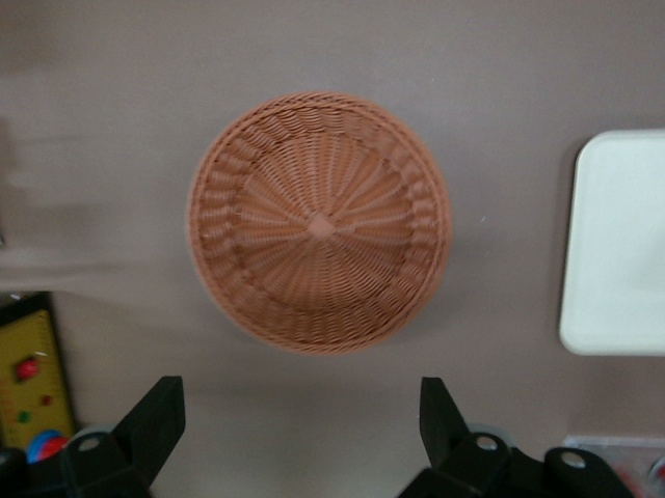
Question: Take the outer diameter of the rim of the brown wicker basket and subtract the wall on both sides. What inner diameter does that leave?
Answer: 11 inches

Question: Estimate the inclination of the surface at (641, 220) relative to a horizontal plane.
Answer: 1 deg

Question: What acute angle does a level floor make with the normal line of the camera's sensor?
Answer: 78 deg

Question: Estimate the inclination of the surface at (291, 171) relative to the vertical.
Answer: 89 deg

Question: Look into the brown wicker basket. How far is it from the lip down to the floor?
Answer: 2 inches

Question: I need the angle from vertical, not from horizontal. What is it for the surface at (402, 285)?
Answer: 38 deg

